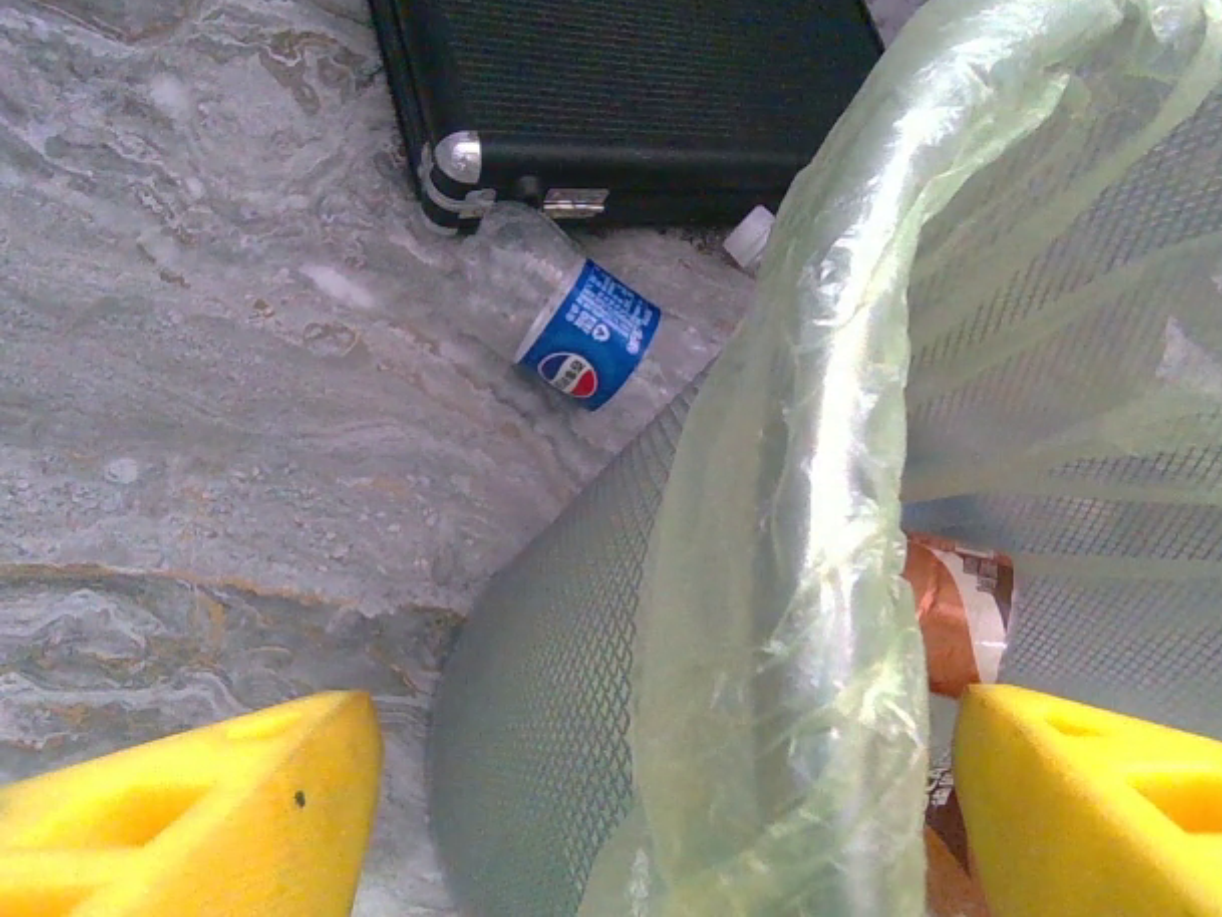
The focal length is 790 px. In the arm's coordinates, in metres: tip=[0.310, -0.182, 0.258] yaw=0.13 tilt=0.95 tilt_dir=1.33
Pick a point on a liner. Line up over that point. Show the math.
Liner: pixel (803, 516)
Going straight down, the gripper lands at: (662, 732)
Gap right in the picture ≈ -0.006 m, after correcting for the viewing angle (in raw pixels, the point is right of the landing spot)
Gap up in the picture ≈ 0.015 m
Picture right, in the arm's axes = (cos(yaw), sin(yaw)) = (cos(0.13), sin(0.13)) = (0.992, 0.130)
Picture up, in the arm's axes = (-sin(yaw), cos(yaw)) = (-0.130, 0.992)
Move = gap right · picture right + gap up · picture up = -0.006 · (0.992, 0.130) + 0.015 · (-0.130, 0.992) = (-0.008, 0.014) m
Target = tip + move = (0.310, -0.182) + (-0.008, 0.014) = (0.302, -0.168) m
Distance to move = √((-0.008)² + 0.014²) = 0.016 m
Lined up before moving (within 0.02 m)? 0.016 < 0.02, so yes
